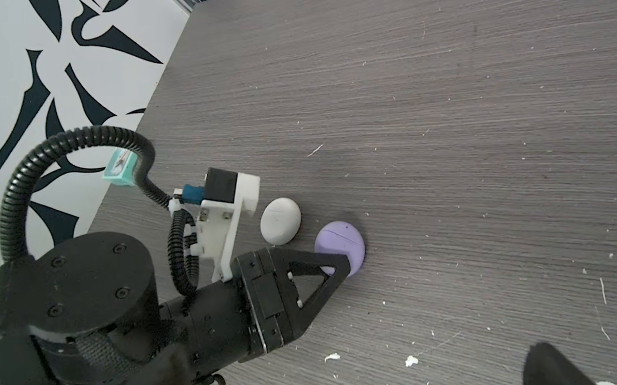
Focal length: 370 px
Could you estimate how far point 99,217 is from the camera, in inches?
=> 27 inches
Say which is more distant from the camera: the purple case @ 343,245 or the closed white case @ 281,221.
=> the closed white case
Estimate the distance from the camera to point 299,159. Give it in inches.
=> 18 inches
Estimate the camera's range to point 221,137. Give it in inches.
=> 23 inches
